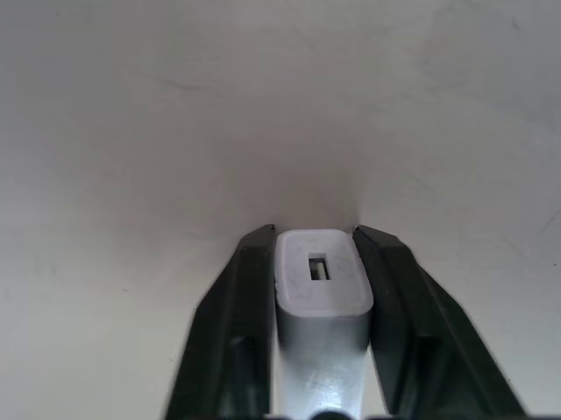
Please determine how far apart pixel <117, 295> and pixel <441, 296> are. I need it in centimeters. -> 9.9
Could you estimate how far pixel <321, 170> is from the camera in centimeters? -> 10.0
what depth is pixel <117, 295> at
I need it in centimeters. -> 11.5
